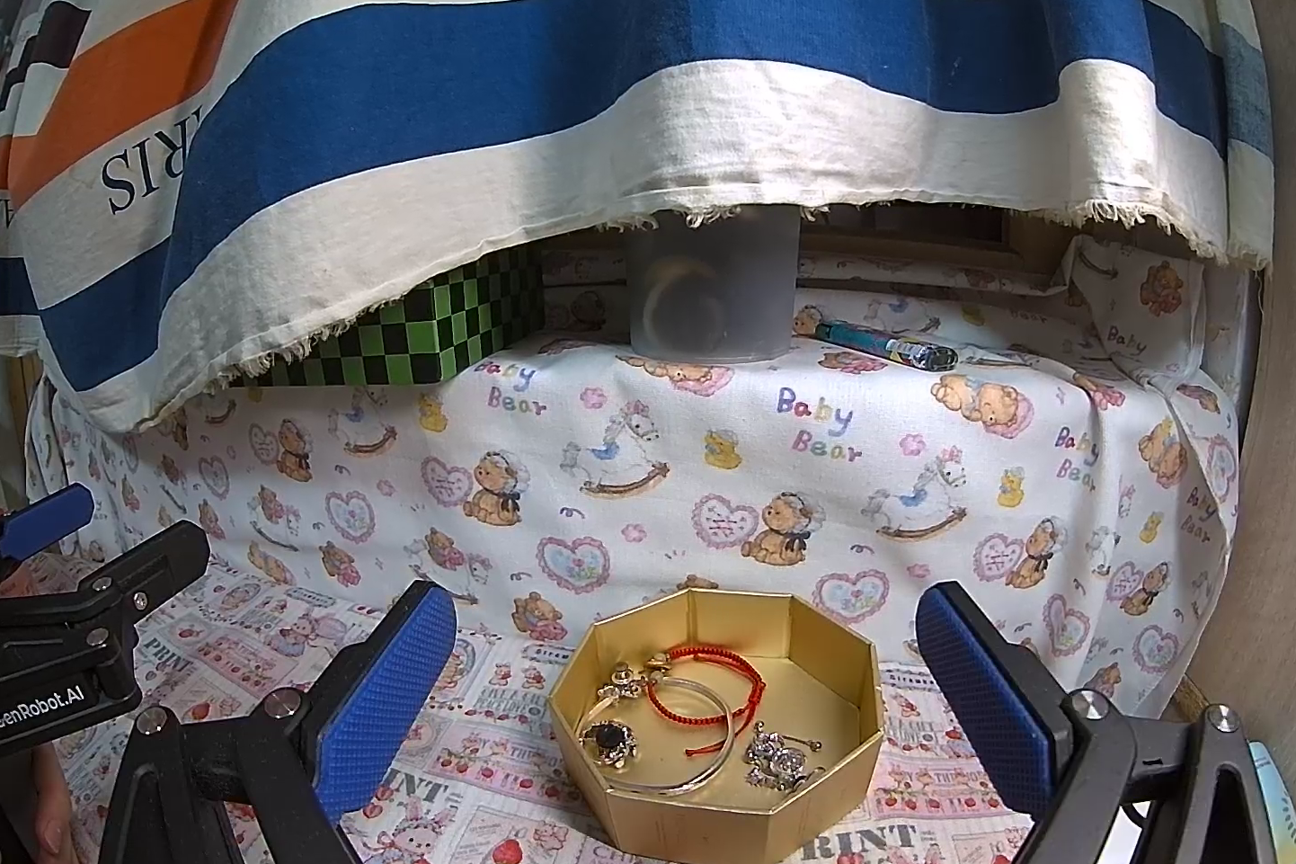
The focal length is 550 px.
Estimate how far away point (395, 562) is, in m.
0.270
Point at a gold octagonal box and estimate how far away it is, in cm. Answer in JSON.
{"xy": [688, 817], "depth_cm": 13.5}
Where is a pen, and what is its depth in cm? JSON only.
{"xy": [886, 345], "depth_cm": 24.4}
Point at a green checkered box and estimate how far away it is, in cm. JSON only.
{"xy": [437, 332], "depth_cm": 20.5}
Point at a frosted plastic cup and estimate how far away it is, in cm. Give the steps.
Pixel: (715, 296)
Opposite edges: (627, 293), (796, 281)
Apparent span = √((796 − 627)² + (293 − 281)²) = 169 px
Actual span ≈ 7.7 cm
Distance = focal length × actual span ÷ apparent span = 550 × 7.7 ÷ 169 = 25.1 cm
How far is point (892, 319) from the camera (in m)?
0.306
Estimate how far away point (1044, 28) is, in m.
0.157
